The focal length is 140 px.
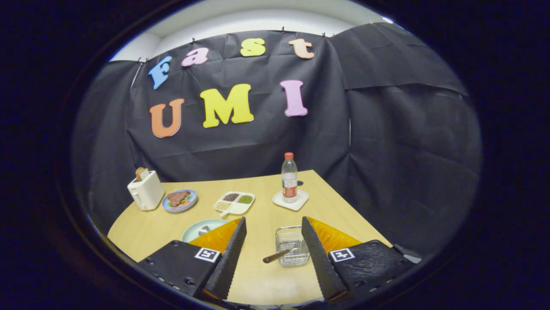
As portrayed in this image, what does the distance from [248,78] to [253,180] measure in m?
0.779

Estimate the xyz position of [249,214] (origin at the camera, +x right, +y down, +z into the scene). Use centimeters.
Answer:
(-11.1, 24.6, 48.1)

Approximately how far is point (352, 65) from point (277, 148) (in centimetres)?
93.7

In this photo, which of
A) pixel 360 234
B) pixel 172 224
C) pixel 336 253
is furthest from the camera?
pixel 172 224

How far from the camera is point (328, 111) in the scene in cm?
91.2

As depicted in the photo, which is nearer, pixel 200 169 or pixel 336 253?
pixel 336 253

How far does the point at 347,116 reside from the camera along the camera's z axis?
90.0 cm

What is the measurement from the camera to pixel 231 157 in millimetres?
898

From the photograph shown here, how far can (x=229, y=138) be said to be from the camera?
873 millimetres

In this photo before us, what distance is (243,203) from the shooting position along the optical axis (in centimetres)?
53.5

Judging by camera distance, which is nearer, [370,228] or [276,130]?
[370,228]

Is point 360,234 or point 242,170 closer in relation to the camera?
point 360,234

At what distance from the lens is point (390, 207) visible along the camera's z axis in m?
0.630

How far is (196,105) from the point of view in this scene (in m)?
0.756

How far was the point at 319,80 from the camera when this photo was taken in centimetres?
84.3

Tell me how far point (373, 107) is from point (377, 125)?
0.138 m

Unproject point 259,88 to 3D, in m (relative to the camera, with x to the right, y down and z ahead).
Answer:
(-0.133, -0.540, 0.825)

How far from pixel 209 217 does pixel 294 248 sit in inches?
13.73

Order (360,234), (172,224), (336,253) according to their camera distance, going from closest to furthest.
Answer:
(336,253)
(360,234)
(172,224)

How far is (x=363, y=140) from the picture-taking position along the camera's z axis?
0.828 metres

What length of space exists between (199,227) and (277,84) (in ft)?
3.342

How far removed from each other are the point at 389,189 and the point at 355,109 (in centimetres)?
67.4

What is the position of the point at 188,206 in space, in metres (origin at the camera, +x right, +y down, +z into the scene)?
(-0.396, 0.242, 0.476)
